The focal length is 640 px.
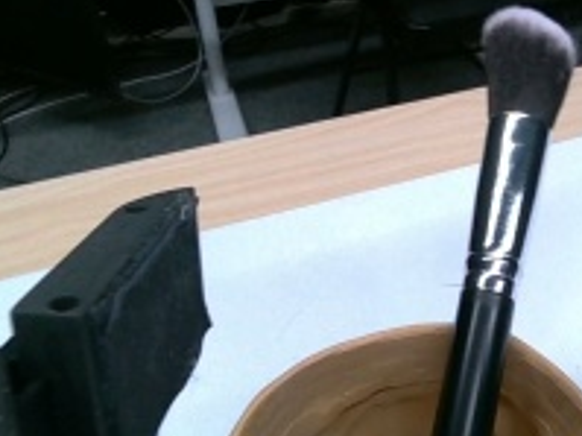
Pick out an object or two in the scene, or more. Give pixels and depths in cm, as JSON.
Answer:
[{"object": "brush", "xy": [504, 212], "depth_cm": 11.4}]

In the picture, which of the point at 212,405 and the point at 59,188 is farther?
the point at 59,188

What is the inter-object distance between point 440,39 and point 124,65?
1041 millimetres

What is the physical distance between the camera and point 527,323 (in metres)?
0.226

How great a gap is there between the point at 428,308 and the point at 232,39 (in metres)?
1.719

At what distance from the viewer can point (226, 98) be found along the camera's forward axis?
1533mm

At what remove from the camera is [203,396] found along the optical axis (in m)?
0.220

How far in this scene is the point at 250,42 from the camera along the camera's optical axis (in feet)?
5.995

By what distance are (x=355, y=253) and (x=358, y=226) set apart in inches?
0.63

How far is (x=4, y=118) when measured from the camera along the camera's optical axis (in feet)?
5.355

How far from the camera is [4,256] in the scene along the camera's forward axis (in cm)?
31.7

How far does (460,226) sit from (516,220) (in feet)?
0.523

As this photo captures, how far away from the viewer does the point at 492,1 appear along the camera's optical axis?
0.995m

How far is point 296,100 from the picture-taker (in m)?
1.568

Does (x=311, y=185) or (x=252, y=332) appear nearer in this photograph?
(x=252, y=332)

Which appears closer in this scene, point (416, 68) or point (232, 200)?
point (232, 200)

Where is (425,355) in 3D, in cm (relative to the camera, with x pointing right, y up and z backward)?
(3.1, -3.1, -14.2)

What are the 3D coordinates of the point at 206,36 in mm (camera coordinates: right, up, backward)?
(-187, 412, -1488)
